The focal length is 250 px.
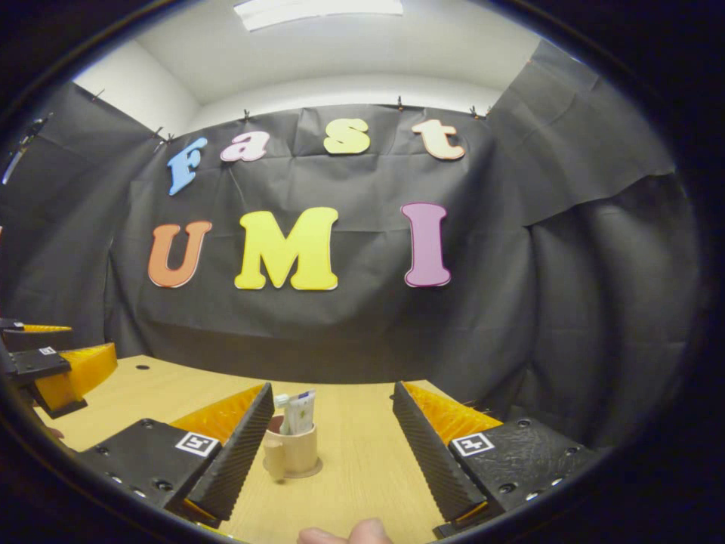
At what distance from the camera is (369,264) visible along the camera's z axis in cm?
76.7

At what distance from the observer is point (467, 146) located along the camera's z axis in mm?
927

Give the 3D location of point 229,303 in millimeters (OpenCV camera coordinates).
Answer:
(-449, 120, 728)

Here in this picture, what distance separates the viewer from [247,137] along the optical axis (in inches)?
38.62

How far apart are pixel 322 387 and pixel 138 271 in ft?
3.284

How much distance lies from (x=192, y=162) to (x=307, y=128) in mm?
667

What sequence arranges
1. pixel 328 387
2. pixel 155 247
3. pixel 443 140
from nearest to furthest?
1. pixel 328 387
2. pixel 155 247
3. pixel 443 140

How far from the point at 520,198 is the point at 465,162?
295 millimetres

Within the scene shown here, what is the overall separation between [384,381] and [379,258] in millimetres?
457

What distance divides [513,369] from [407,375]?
1.305 ft

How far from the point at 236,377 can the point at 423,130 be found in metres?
1.447

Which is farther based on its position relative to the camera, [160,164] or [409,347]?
[160,164]

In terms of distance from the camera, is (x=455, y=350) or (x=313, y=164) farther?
(x=313, y=164)

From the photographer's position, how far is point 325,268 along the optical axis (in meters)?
0.770

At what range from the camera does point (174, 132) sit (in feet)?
3.635

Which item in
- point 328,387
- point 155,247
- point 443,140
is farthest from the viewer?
point 443,140

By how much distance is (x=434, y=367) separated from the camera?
2.371 feet

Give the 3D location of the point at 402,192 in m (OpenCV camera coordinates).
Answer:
(0.155, -0.340, 0.861)

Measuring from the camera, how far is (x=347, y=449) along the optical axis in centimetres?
32.4

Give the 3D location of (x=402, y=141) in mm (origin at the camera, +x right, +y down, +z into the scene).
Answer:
(201, -685, 964)

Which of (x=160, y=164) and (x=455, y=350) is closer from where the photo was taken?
(x=455, y=350)

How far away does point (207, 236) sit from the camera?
0.811 metres

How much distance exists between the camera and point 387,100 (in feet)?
3.629
